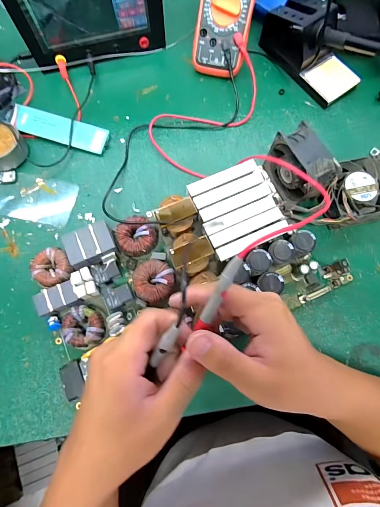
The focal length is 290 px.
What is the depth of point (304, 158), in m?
0.355
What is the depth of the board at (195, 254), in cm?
36.2
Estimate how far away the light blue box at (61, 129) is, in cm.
42.8
